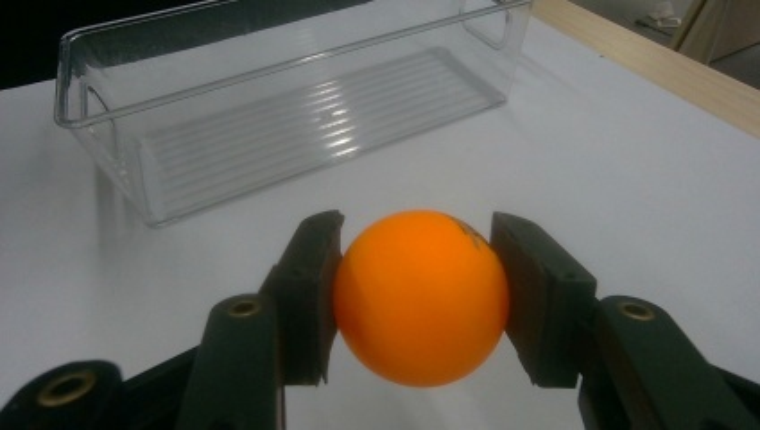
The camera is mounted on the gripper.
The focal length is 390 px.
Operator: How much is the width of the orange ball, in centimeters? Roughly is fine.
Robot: 4
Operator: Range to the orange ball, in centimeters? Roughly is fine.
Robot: 7
